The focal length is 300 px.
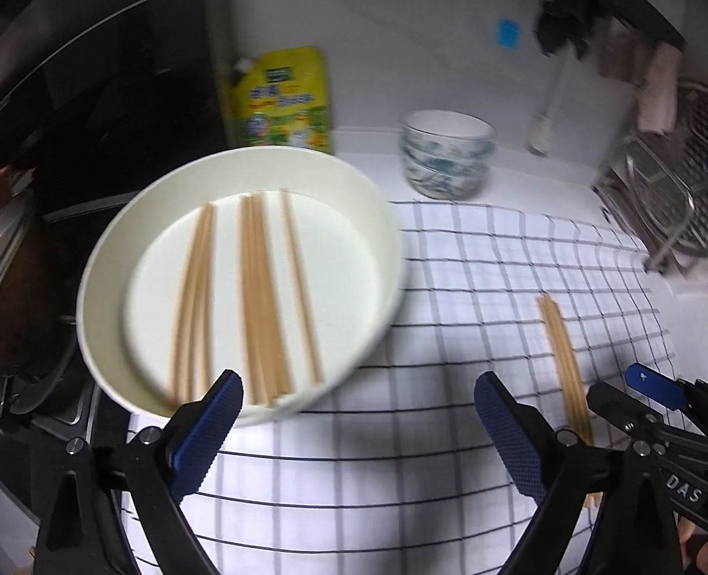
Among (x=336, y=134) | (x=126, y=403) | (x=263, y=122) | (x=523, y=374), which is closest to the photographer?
(x=126, y=403)

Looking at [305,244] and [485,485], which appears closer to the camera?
[485,485]

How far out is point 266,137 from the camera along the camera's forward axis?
14.89 inches

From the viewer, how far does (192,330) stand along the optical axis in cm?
23.4

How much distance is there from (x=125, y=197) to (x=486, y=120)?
589 millimetres

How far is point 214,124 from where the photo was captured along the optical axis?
31.2 cm

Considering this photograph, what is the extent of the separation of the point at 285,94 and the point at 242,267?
257mm

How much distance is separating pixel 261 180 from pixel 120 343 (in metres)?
0.234

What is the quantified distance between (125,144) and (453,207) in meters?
0.461

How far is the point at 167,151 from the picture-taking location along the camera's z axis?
0.329 meters

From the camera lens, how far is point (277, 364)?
221 mm

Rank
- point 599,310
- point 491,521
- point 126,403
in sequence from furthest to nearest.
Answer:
1. point 599,310
2. point 491,521
3. point 126,403

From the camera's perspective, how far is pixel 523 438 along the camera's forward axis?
70mm

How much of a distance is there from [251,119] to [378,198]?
249 mm

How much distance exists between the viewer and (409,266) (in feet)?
1.026

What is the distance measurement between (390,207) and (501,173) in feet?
1.044

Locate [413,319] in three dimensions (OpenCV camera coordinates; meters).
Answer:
(0.056, 0.030, 0.278)

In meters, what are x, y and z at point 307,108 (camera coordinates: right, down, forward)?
(-0.064, -0.246, 0.362)

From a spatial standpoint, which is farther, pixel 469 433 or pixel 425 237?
pixel 425 237

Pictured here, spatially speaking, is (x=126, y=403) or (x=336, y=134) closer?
(x=126, y=403)

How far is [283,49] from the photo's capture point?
11.95 inches

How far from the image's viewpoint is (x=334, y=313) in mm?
252

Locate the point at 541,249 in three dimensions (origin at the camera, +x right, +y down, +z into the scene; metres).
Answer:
(0.244, -0.049, 0.338)
